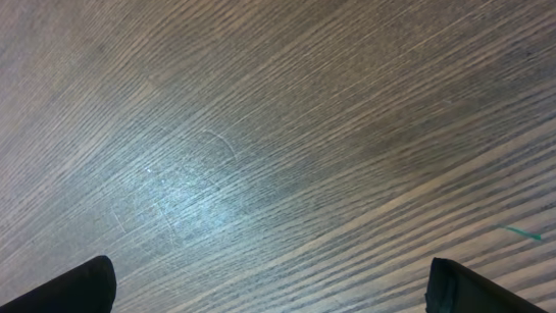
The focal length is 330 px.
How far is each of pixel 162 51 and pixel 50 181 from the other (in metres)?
0.143

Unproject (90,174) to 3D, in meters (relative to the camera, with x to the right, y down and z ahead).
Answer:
(-0.133, 0.013, 0.233)

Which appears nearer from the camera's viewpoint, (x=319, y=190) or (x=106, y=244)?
(x=319, y=190)

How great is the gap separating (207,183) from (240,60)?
73mm

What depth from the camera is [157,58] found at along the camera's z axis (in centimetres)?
20.0

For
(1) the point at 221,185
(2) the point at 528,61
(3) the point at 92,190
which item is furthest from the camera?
(3) the point at 92,190

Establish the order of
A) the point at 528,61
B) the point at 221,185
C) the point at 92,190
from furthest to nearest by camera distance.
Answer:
the point at 92,190
the point at 221,185
the point at 528,61

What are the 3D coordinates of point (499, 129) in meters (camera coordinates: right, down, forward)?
(0.094, -0.011, 0.140)

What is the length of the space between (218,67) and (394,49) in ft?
0.306

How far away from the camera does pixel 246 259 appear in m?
0.194

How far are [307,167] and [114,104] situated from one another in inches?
5.38

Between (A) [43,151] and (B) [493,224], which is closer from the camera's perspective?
(B) [493,224]

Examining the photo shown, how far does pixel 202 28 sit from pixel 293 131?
7.9 cm

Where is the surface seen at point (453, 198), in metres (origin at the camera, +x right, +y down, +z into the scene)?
(0.080, 0.019, 0.150)

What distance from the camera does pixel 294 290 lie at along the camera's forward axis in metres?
0.185

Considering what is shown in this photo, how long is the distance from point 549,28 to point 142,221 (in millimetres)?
237

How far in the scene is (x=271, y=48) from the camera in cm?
17.3

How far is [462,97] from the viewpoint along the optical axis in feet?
0.472

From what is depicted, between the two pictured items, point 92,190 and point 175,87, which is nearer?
point 175,87

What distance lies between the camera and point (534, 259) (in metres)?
0.141

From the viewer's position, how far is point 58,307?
0.070 metres

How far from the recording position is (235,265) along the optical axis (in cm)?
19.7

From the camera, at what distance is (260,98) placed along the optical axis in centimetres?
17.9
